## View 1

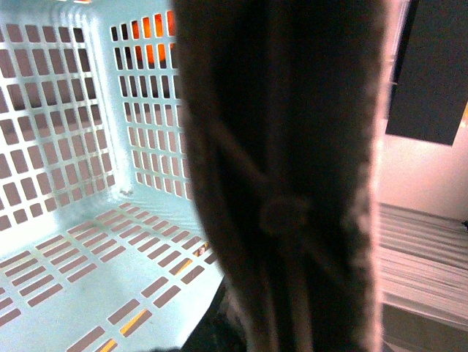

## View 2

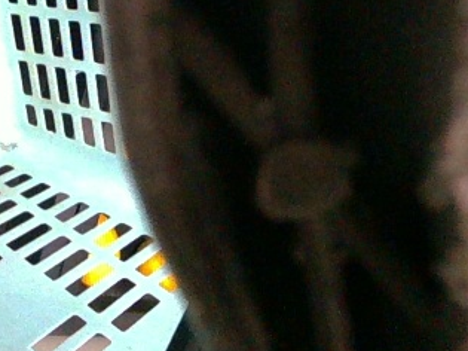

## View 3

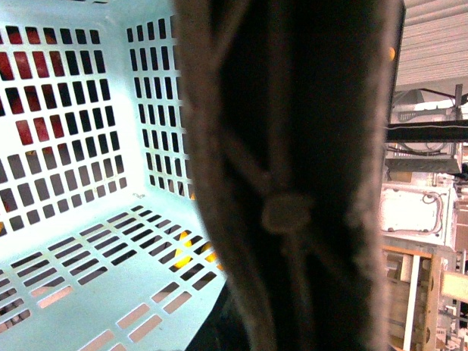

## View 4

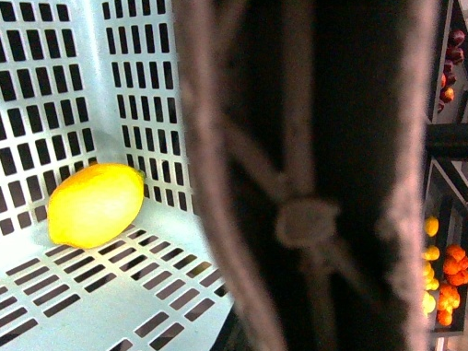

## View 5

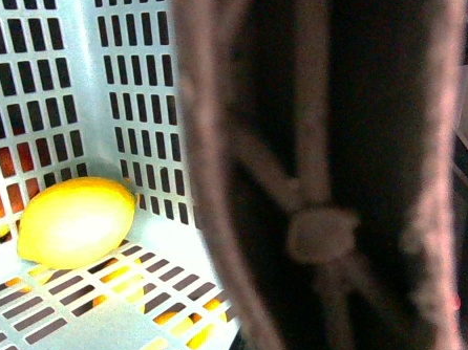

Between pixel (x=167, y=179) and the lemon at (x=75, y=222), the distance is 70 millimeters.
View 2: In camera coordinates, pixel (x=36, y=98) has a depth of 318 millimeters.
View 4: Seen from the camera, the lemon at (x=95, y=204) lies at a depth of 295 millimeters.
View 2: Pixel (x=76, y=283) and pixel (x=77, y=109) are 94 millimeters apart.
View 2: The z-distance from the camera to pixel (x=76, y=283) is 259 millimeters.
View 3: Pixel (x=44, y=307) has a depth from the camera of 211 millimeters.
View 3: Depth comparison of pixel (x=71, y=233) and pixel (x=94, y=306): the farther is pixel (x=71, y=233).
